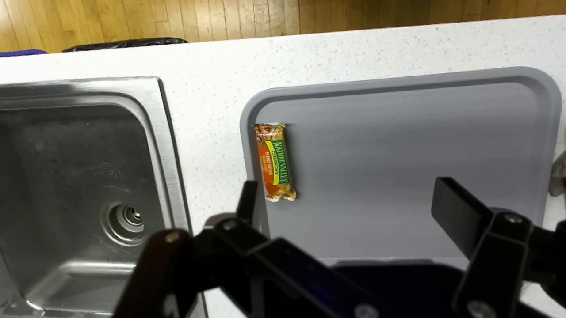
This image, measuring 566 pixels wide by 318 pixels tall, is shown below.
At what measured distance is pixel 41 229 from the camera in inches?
29.06

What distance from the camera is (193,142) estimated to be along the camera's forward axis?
501mm

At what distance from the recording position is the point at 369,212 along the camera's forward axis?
495 mm

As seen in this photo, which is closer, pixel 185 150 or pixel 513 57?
pixel 513 57

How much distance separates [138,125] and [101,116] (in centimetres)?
18.7

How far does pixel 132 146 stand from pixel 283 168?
36.6 centimetres

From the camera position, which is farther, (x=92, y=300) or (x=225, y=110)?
(x=92, y=300)

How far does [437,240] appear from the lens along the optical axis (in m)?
0.495

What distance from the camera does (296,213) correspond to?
0.513 metres

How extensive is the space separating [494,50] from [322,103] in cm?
22.5

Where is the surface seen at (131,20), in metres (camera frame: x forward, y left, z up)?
(1.316, 0.632, 0.551)

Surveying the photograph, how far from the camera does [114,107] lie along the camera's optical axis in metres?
0.509

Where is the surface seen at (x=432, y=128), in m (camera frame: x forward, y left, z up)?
(0.443, -0.201, 0.037)

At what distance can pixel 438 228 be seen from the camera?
48.9 cm

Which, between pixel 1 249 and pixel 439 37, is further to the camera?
pixel 1 249

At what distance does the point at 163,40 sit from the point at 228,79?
2.916ft

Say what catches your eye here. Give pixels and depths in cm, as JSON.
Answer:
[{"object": "wrapped granola bar", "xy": [275, 163], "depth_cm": 46.2}, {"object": "metal sink", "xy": [166, 145], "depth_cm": 50.8}, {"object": "grey tray", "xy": [398, 154], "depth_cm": 46.1}]

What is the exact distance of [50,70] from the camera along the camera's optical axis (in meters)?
0.497
